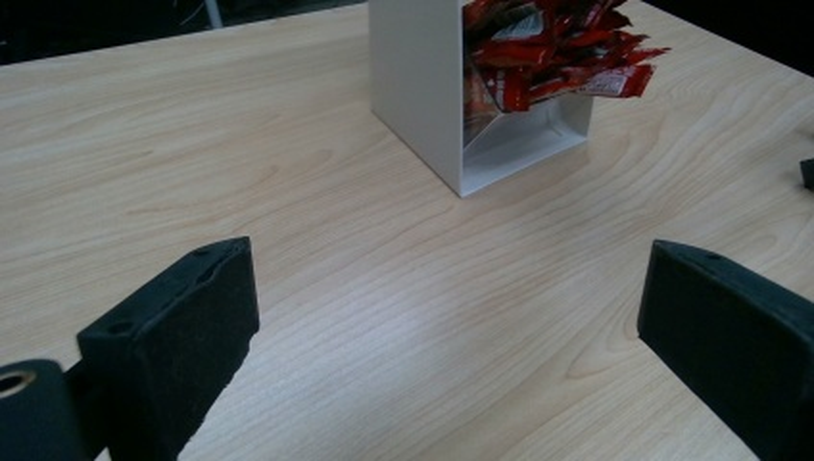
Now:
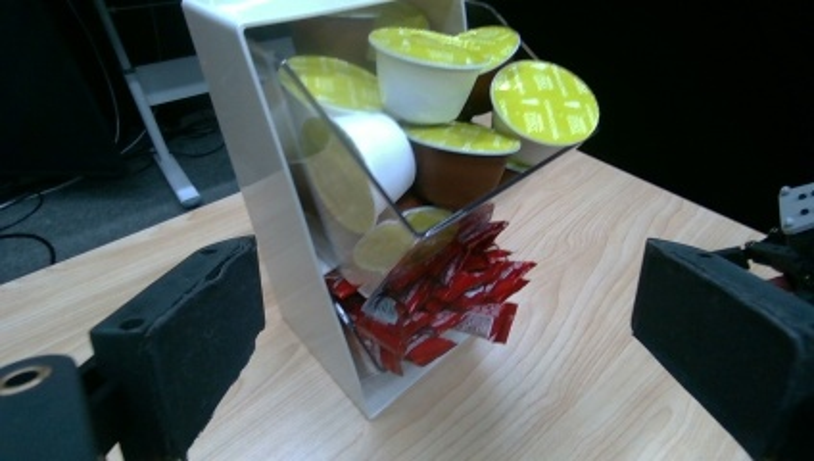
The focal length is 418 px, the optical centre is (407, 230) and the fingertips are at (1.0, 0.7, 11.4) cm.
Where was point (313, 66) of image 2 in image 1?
out of view
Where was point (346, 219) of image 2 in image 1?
out of view
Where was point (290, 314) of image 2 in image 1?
[382, 107]
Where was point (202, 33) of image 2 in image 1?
out of view
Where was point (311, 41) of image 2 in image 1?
out of view
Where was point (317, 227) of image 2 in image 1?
out of view
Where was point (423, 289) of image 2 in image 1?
[563, 21]
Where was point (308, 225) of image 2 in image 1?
out of view
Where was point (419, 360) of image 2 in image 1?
[543, 96]
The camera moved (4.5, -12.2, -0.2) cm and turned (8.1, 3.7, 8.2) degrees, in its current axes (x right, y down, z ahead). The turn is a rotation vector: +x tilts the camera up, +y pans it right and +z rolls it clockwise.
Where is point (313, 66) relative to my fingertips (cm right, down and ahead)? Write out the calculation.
In image 1: out of view, so can't triangulate
Estimated depth ≈ 20.0 cm
Right of the camera = (x − centre x) × depth / focal length = (313 − 407) × 20.0 / 418 = -4.5 cm
Down from the camera = (y − centre y) × depth / focal length = (66 − 230) × 20.0 / 418 = -7.8 cm
From the fingertips = (right, down, depth) − fingertips = (-4.5, -7.8, 20.0) − (1.0, 0.7, 11.4) = (-5.5, -8.5, 8.6) cm
If I closed now, would that point be between the fingertips? no
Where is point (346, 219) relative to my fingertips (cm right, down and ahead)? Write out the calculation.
In image 1: out of view, so can't triangulate
Estimated depth ≈ 18.9 cm
Right of the camera = (x − centre x) × depth / focal length = (346 − 407) × 18.9 / 418 = -2.8 cm
Down from the camera = (y − centre y) × depth / focal length = (219 − 230) × 18.9 / 418 = -0.5 cm
From the fingertips = (right, down, depth) − fingertips = (-2.8, -0.5, 18.9) − (1.0, 0.7, 11.4) = (-3.8, -1.2, 7.5) cm
If I closed now, would that point be between the fingertips? no
